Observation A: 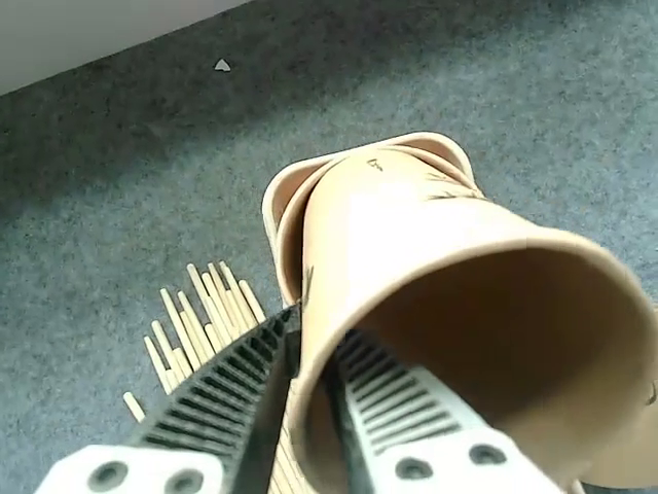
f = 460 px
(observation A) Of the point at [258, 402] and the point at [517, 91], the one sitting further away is the point at [517, 91].
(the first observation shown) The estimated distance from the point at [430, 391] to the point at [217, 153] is 28.6 cm.
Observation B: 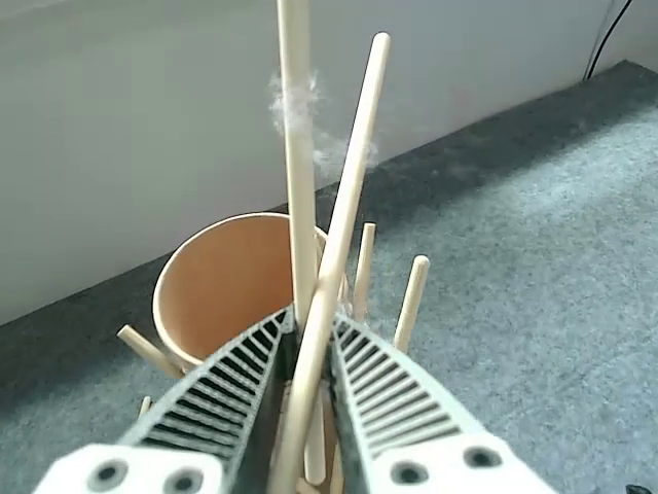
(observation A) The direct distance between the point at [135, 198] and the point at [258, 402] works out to 28.0 cm.
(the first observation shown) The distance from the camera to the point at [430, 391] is 9.3 cm.
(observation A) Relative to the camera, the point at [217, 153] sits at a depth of 34.2 cm.
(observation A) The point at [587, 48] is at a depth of 34.7 cm.
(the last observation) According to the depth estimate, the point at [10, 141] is 34.4 cm from the camera.
